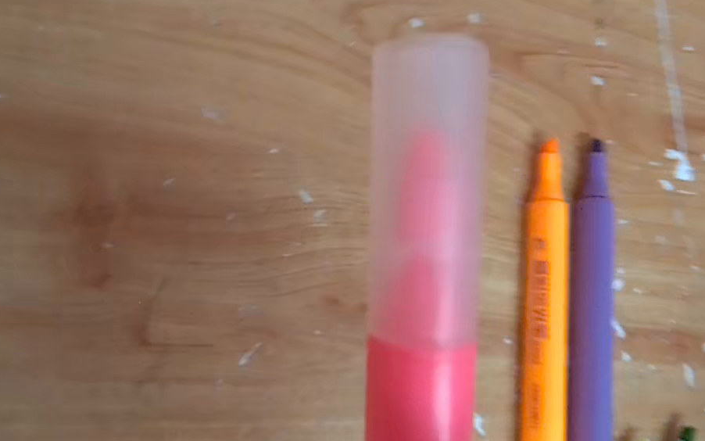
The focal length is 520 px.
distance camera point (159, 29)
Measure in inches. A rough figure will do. 7 in
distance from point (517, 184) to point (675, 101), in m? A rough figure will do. 0.10 m
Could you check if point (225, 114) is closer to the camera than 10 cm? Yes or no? No
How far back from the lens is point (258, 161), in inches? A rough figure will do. 7 in
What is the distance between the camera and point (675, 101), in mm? 240 mm
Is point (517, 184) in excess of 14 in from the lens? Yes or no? No
